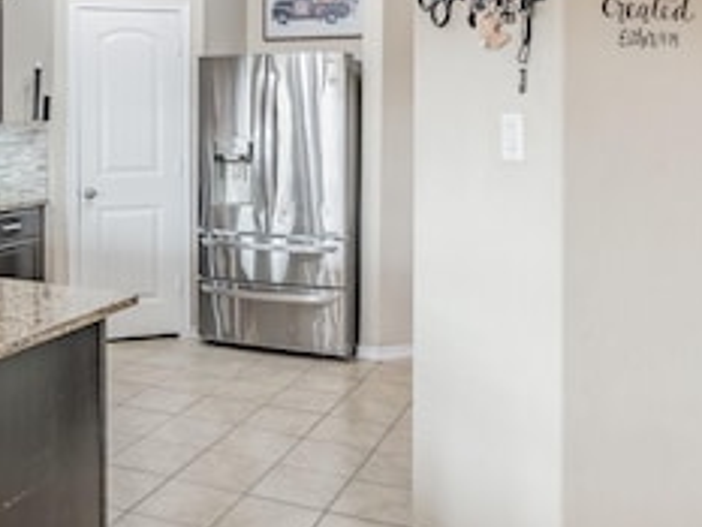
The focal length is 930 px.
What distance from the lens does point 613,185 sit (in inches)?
89.5

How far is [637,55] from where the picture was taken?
2.27m

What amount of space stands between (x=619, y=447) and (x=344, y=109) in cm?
296

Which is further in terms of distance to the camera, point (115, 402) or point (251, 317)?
point (251, 317)

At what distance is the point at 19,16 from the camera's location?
4977 mm

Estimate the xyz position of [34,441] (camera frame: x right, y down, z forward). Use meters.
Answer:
(-0.75, 0.41, 2.18)

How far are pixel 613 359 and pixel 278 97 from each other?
3095mm

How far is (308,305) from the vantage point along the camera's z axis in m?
5.18

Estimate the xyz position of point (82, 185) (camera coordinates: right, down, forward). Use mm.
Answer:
(-1518, -437, 5101)

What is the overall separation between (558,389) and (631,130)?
2.02 ft

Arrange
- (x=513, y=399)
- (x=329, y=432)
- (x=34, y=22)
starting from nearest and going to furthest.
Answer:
(x=513, y=399) < (x=329, y=432) < (x=34, y=22)

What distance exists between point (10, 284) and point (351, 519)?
4.67ft

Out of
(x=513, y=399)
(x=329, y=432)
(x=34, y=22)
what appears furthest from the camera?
(x=34, y=22)

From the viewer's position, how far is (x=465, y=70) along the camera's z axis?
2499 mm

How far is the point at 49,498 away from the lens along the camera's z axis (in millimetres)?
2261

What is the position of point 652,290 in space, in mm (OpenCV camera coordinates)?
(682, 46, 2372)

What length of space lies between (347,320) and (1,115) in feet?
7.28

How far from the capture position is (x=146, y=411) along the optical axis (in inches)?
165

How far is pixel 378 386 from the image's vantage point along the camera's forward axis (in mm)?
4787

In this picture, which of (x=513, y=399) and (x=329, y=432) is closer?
(x=513, y=399)

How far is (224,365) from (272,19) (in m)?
2.28

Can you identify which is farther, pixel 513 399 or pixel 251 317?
pixel 251 317

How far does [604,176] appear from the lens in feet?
7.40
